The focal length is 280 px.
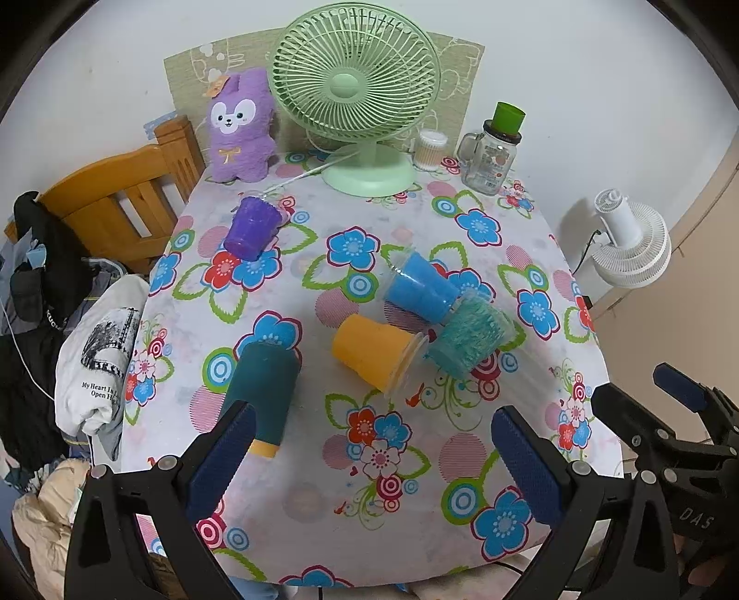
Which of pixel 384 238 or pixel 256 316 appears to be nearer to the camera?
pixel 256 316

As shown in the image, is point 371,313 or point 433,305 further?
point 371,313

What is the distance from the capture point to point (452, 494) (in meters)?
0.258

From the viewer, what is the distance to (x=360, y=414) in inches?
11.58

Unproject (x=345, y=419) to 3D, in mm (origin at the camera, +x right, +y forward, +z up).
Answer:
(-28, 290, -104)

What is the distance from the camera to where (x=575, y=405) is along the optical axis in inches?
12.15

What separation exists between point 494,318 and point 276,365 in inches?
8.99

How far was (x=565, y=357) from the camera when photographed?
34.1 cm

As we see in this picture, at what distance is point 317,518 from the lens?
9.38 inches

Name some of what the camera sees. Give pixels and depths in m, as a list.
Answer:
- table [323,507]: 0.244 m
- fan [355,92]: 0.249 m

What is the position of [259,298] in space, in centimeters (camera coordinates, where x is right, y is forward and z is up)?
(-14.6, 34.8, 3.0)

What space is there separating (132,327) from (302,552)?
1.754 feet

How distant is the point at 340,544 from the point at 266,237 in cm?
39.1

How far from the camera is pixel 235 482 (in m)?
0.245

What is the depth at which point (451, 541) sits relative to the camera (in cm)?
23.2

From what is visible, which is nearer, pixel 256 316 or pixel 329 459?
pixel 329 459

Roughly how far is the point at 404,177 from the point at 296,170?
20.8cm

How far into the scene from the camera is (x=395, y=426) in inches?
11.43
